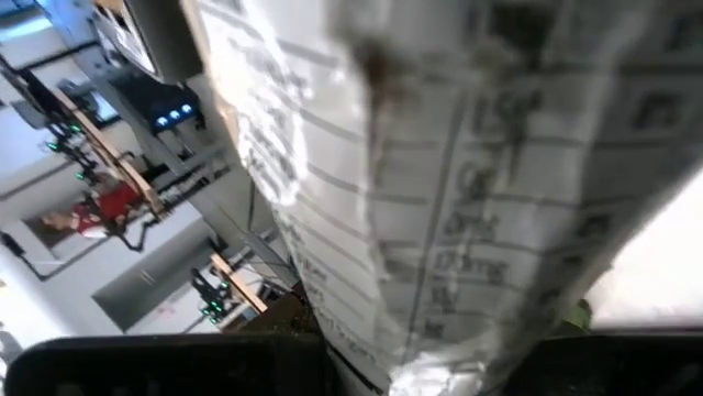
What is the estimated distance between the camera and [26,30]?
9.395 feet

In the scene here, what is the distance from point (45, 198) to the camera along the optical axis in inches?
121.48

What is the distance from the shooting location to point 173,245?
3.750 meters

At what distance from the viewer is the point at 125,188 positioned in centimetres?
302.7

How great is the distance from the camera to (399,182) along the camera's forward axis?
5.1 centimetres

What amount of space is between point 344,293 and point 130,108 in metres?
3.239

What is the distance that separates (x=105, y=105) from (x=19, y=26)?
35.24 inches

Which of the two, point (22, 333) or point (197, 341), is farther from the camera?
point (22, 333)

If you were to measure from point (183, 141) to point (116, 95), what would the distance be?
62.0cm

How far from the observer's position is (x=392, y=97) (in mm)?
47

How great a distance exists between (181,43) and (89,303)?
13.270 feet

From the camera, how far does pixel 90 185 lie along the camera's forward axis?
3141mm

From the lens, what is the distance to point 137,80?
2801 mm

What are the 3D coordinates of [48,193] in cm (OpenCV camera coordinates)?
(-269.3, -7.5, 309.4)

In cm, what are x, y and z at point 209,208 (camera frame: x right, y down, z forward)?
(-159.5, 7.5, 388.5)

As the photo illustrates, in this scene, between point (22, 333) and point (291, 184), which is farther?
point (22, 333)

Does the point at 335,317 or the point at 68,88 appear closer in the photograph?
the point at 335,317

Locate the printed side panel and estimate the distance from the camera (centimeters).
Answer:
(439,221), 5.2 centimeters
